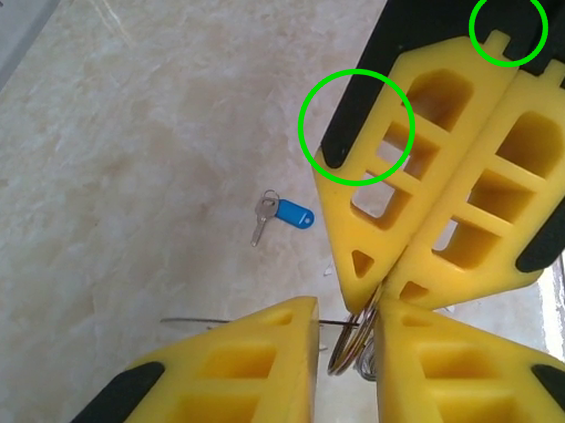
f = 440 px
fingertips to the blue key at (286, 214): 363mm
